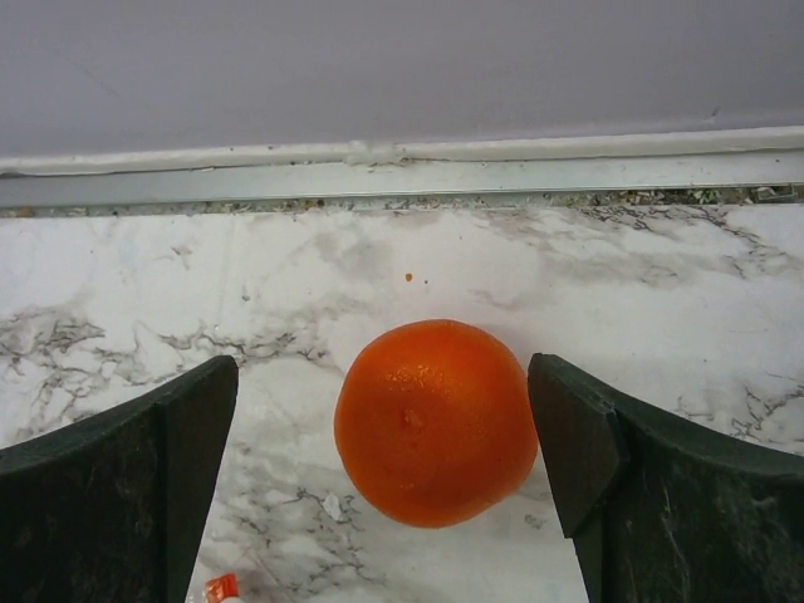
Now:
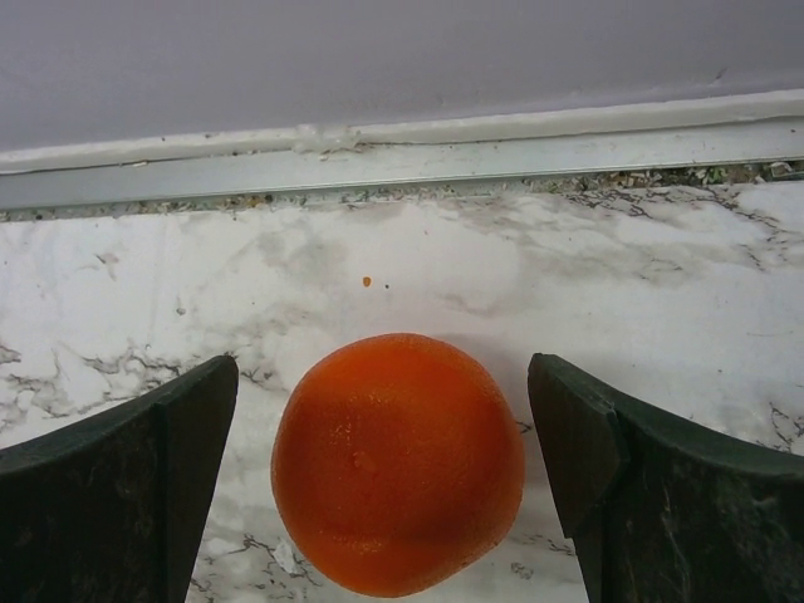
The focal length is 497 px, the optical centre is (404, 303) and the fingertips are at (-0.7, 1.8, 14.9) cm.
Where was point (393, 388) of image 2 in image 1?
[430, 368]
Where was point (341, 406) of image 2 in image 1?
[387, 380]
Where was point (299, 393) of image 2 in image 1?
[355, 368]
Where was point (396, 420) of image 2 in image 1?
[433, 392]
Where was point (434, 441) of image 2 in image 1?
[465, 410]
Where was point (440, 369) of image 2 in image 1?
[469, 353]
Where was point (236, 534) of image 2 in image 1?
[291, 487]
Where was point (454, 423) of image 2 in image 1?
[481, 396]
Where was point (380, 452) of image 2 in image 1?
[420, 418]
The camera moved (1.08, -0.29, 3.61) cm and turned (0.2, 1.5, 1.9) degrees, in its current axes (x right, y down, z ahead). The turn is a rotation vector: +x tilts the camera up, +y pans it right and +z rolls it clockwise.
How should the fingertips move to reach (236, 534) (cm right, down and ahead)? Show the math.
In image 1: (291, 487)
Lens distortion: small
Corrected for the turn = (291, 487) rotated by (-0.2, -1.5, -1.9) degrees = (283, 494)
Parallax in x = 283 − 236 = 47 px
Pixels from centre = 283 − 404 = -121 px
Depth = (focal length × move right − pixels from centre × move ahead) ÷ parallax = (497 × 1.08 − (-121) × 3.61) ÷ 47 = (536.76 − (-436.81)) ÷ 47 = 973.57 ÷ 47 = 20.7 cm
Right of the camera = (x − centre x) × depth ÷ focal length = (236 − 404) × 20.7 ÷ 497 = -7.0 cm
Down from the camera = (y − centre y) × depth ÷ focal length = (534 − 303) × 20.7 ÷ 497 = 9.6 cm
Offset = (right, down, depth) − fingertips = (-7.0, 9.6, 20.7) − (-0.7, 1.8, 14.9) = (-6.3, 7.8, 5.8) cm
If I closed now, would that point be between the fingertips? no
